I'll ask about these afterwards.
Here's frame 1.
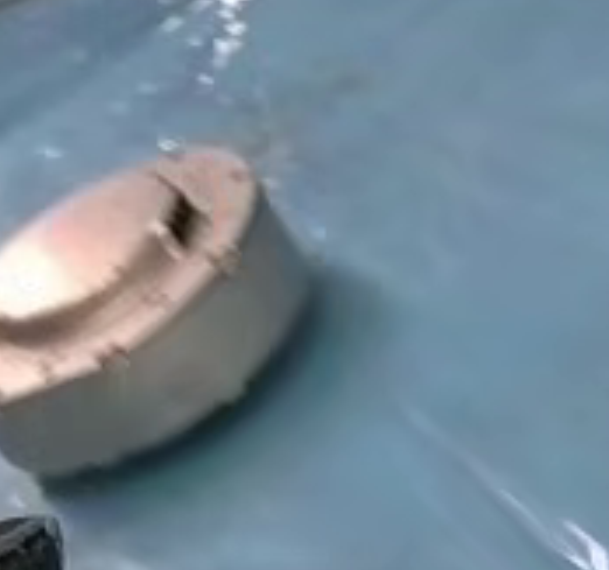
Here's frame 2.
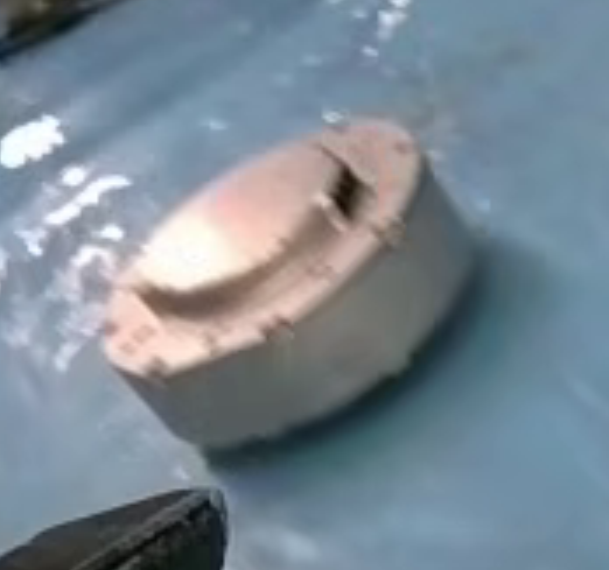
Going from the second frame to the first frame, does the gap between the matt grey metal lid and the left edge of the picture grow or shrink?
Shrink
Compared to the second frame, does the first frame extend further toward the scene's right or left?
Right
